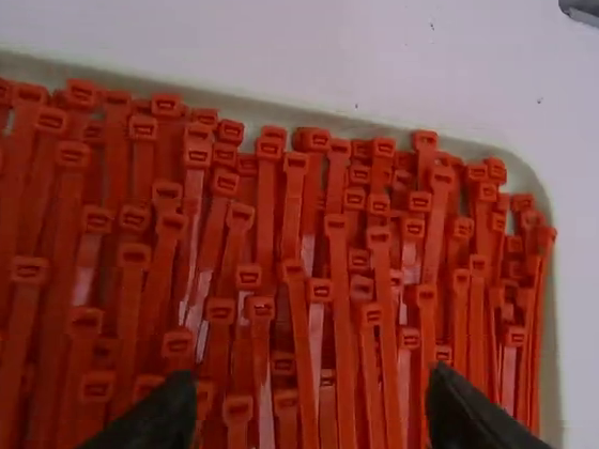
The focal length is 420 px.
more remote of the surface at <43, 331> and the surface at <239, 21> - the surface at <239, 21>
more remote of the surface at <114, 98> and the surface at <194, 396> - the surface at <114, 98>
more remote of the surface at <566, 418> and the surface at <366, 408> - the surface at <566, 418>
